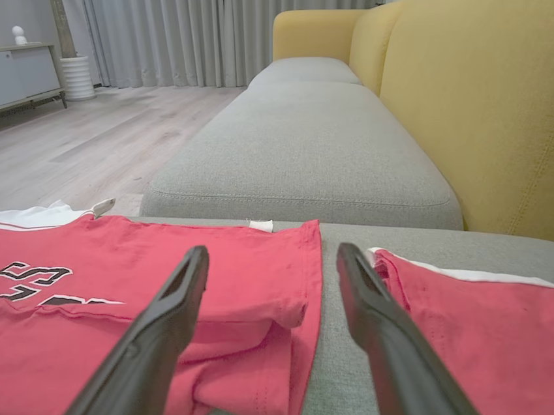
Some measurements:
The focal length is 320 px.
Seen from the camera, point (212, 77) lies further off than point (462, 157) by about 2.89 metres.
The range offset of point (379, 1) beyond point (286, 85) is 1.78 metres.
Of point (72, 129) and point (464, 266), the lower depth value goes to point (464, 266).
